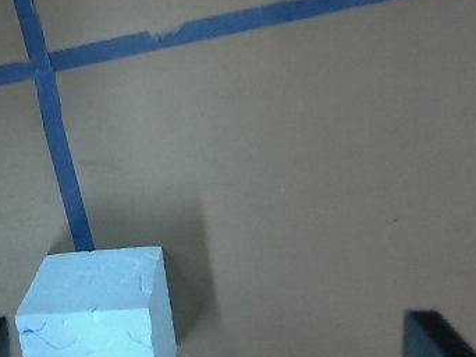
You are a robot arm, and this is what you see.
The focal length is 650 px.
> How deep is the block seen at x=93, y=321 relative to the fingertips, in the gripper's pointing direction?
approx. 10 cm
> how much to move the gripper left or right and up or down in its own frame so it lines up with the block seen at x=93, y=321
left 4 cm / down 5 cm
